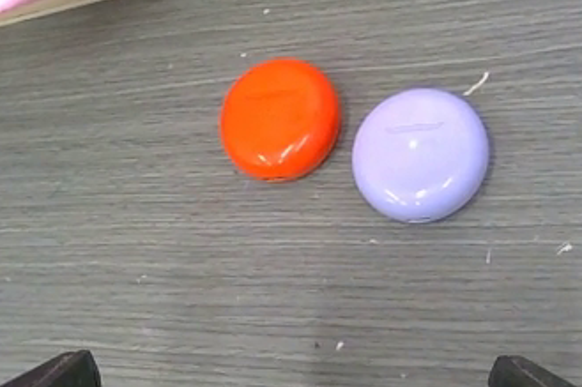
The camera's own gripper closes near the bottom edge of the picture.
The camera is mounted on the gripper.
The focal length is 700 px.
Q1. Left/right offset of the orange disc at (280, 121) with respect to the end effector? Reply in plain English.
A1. Approximately 0.005 m to the left.

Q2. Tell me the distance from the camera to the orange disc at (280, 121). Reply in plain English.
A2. 0.265 m.

